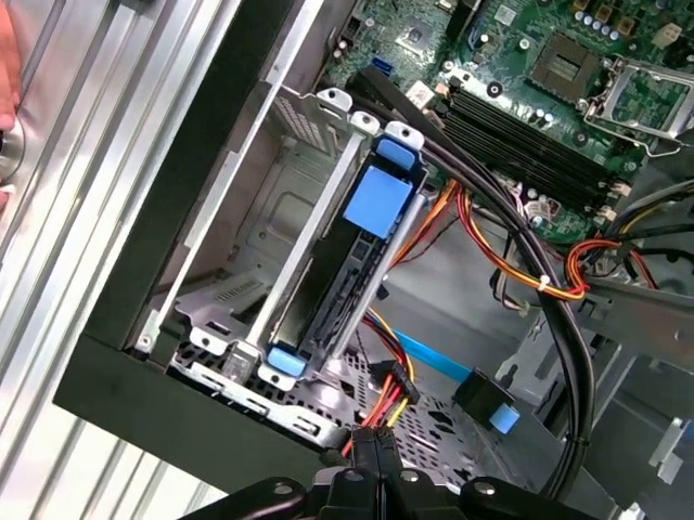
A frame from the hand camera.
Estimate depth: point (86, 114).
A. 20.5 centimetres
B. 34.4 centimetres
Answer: B
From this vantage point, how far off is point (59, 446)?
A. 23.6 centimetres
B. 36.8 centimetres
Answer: B
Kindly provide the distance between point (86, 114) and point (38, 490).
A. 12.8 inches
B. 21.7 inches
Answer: A
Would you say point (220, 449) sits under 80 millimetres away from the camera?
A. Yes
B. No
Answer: B
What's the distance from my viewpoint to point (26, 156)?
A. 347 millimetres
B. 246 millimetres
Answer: A
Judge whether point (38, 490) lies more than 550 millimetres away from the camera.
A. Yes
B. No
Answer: B
